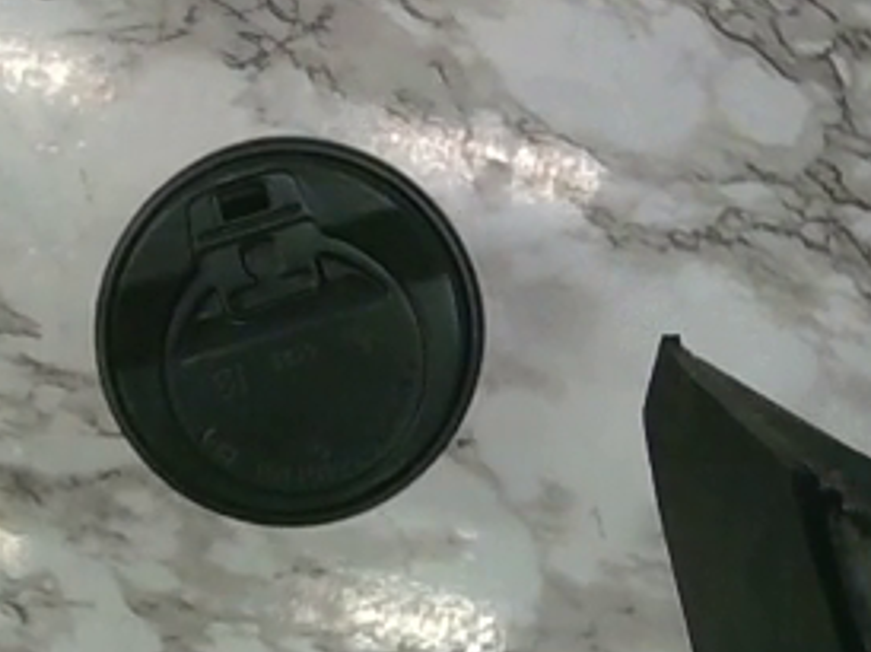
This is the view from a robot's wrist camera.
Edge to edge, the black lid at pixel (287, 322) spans 86 millimeters.
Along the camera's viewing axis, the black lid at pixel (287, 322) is 281 millimeters out.
